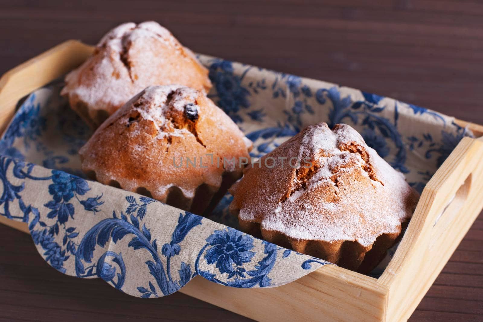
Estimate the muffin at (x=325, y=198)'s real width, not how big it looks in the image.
~8.2 centimeters

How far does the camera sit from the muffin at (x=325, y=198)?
~39.2 centimeters

